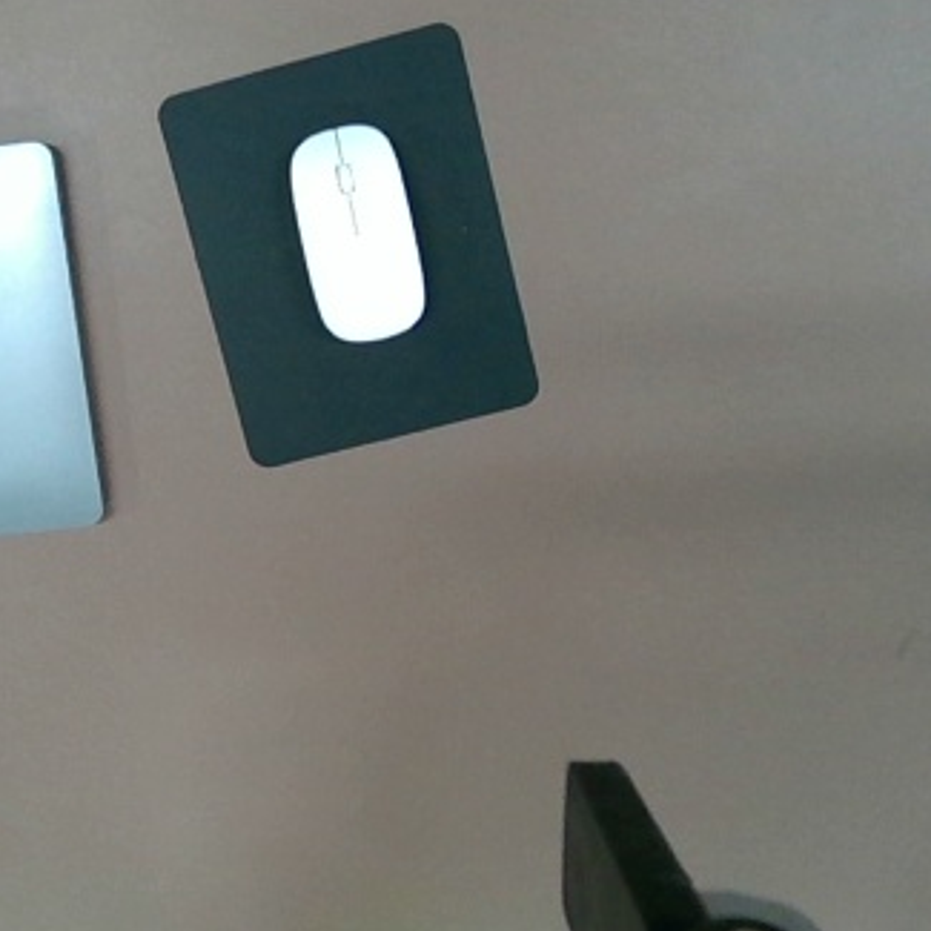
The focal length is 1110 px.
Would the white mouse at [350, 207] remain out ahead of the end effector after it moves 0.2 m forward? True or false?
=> True
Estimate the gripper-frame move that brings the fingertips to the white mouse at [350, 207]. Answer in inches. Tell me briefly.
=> Shift 1.3 in right, 4.9 in up and 16.5 in forward.
